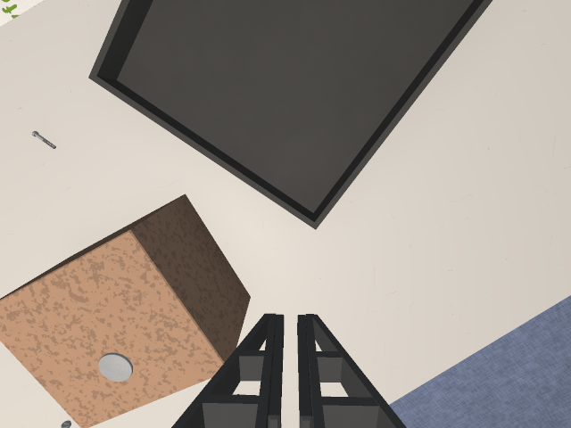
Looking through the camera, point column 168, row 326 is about 20 centimeters away.
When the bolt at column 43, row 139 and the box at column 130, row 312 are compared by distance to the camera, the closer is the box.
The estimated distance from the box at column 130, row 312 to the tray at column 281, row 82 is 20 centimeters.
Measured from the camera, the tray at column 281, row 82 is 24 centimeters away.
